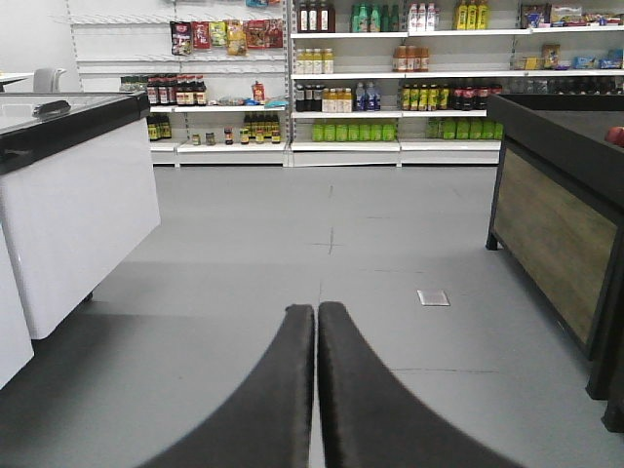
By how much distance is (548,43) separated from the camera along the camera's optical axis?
3897 mm

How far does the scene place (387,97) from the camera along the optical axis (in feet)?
13.505

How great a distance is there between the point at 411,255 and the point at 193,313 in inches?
42.71

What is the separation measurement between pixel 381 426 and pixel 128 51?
4.582 m

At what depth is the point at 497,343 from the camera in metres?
1.711

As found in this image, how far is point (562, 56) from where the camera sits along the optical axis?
3.937 m

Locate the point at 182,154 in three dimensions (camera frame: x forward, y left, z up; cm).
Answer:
(400.2, 105.7, 52.9)

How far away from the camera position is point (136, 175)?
1.725 m

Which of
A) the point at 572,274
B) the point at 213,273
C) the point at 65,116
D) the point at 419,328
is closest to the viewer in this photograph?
the point at 65,116

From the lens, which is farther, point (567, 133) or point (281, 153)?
point (281, 153)

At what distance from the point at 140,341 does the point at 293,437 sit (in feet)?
6.044

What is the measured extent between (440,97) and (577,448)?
3074 millimetres

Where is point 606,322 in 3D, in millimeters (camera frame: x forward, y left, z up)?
(1370, -836, -294)

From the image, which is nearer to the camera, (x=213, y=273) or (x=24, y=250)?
(x=24, y=250)

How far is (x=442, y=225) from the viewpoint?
108.16 inches

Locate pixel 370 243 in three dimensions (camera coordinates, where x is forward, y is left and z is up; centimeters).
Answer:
(253.3, -31.7, -13.1)

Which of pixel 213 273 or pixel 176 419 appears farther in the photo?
pixel 213 273

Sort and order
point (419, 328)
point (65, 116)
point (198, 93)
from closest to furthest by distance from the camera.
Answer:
1. point (65, 116)
2. point (419, 328)
3. point (198, 93)

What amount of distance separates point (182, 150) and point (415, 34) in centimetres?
205.4

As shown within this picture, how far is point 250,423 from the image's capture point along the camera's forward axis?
6.8cm

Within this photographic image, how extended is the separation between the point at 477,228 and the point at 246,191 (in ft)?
5.127

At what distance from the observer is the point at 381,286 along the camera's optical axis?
2.105 metres

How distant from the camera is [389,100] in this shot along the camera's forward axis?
13.524ft
